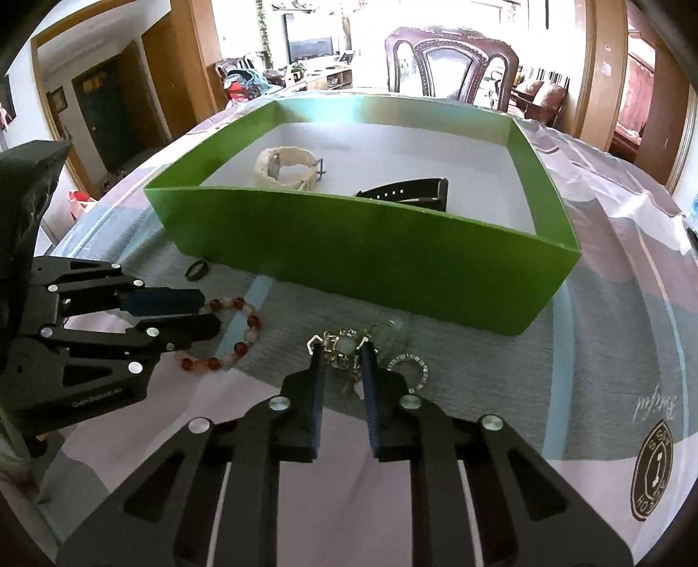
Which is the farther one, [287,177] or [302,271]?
[287,177]

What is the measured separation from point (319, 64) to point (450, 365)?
4.777 m

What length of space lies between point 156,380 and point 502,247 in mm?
205

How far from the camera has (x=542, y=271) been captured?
0.313ft

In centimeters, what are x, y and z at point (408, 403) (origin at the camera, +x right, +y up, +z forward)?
(2.0, -3.7, 7.6)

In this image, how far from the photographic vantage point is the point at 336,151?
0.952 feet

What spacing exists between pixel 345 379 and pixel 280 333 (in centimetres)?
4.8

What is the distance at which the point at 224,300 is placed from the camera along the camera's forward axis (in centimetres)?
17.2

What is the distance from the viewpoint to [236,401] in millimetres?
127

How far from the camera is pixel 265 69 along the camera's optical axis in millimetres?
2666

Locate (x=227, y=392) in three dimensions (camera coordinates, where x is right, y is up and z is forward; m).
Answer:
(-0.065, -0.060, 0.130)

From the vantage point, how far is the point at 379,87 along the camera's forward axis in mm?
3590

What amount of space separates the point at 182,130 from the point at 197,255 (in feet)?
13.463

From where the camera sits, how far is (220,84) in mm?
2243

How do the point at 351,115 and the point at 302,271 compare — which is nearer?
the point at 302,271

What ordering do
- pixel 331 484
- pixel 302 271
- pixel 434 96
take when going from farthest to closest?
pixel 434 96, pixel 302 271, pixel 331 484

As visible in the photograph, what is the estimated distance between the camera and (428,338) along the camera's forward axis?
14.3 cm
